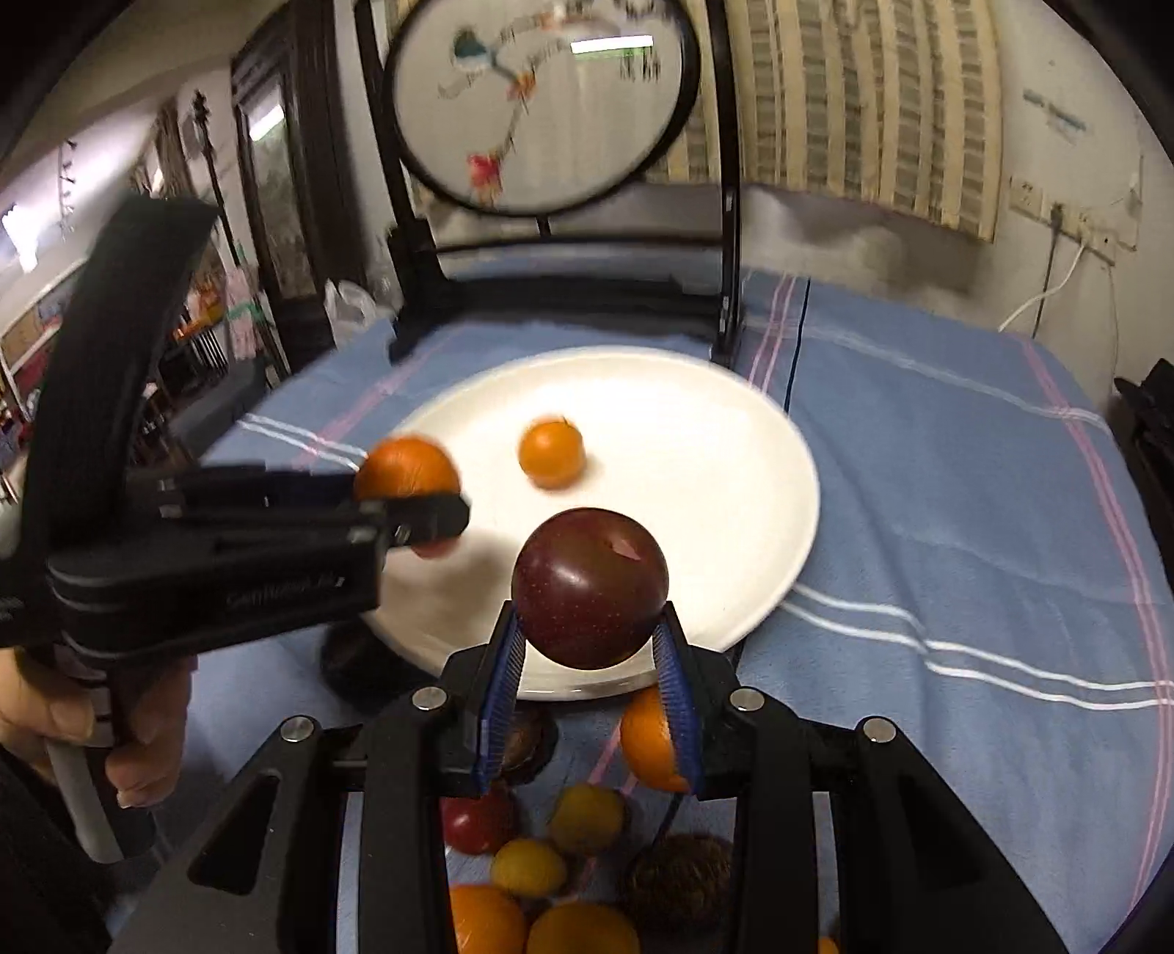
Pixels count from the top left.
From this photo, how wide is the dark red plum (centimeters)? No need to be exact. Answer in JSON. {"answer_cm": 4}
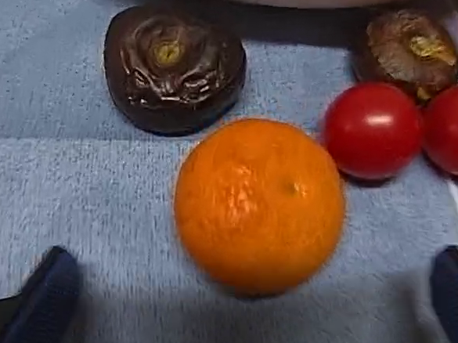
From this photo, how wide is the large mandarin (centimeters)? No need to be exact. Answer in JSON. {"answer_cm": 4}
